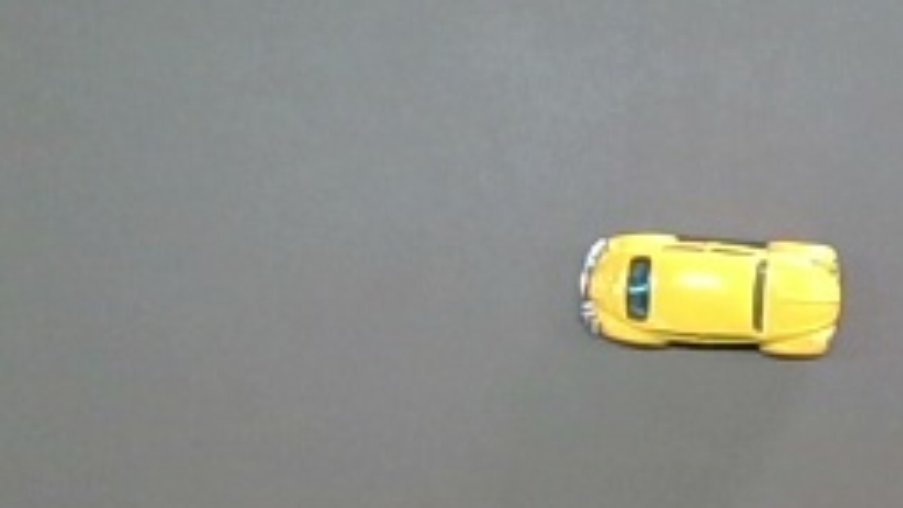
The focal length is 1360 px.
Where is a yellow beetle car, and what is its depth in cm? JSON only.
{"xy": [652, 289], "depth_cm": 55.9}
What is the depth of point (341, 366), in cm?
58.6
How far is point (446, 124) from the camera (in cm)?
57.7
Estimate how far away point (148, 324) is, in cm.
58.1
